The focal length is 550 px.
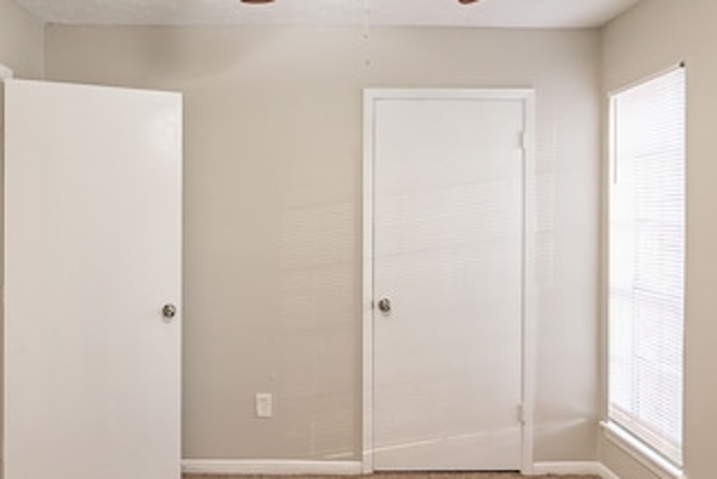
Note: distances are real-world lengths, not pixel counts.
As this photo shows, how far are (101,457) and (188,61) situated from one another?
2.05 m

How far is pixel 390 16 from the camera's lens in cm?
281

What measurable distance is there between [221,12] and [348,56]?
0.70m

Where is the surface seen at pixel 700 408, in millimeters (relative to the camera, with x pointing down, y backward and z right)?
(674, -2349, 1354)

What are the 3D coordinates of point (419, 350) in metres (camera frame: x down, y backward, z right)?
(0.59, -2.99, 0.31)

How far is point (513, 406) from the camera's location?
3.05 meters

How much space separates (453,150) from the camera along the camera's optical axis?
2984 millimetres

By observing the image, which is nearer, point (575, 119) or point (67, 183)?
point (67, 183)

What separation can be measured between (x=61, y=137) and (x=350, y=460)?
2.21m

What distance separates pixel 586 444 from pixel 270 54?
270 cm

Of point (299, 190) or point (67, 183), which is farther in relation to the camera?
point (299, 190)

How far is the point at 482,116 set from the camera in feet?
9.82

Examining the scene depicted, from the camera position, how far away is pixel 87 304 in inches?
99.4

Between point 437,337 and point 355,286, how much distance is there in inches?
20.4

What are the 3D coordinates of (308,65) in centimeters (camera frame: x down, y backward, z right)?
(-94, -291, -29)

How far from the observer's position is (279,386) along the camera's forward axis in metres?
2.94

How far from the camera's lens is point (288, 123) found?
9.54 feet

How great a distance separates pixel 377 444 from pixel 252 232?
51.8 inches

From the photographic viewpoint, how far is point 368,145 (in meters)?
2.92

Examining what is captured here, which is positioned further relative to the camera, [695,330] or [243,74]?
[243,74]

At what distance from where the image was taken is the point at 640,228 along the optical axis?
2821 mm
